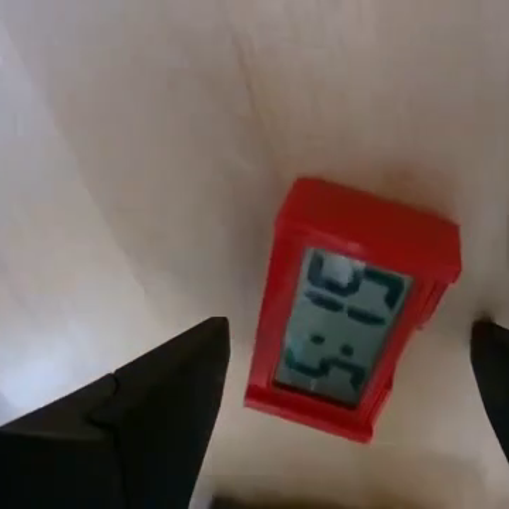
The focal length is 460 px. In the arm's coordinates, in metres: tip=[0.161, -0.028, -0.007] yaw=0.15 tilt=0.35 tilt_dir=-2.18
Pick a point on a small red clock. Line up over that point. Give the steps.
Small red clock: at (354, 311)
Going straight down, the gripper lands at: (349, 338)
Error right in the picture ~ 0.001 m
Error up in the picture ~ 0.014 m
Picture right, in the arm's axes = (cos(yaw), sin(yaw)) = (cos(0.15), sin(0.15)) = (0.989, 0.149)
Picture up, in the arm's axes = (-sin(yaw), cos(yaw)) = (-0.149, 0.989)
Move = error right * picture right + error up * picture up = 0.001 * (0.989, 0.149) + 0.014 * (-0.149, 0.989) = (-0.001, 0.014) m
Target = tip + move = (0.161, -0.028) + (-0.001, 0.014) = (0.160, -0.014) m
Length of the move = sqrt((-0.001)**2 + 0.014**2) = 0.014 m
Lined up to begin with (within 0.02 m)? 0.014 < 0.02, so yes
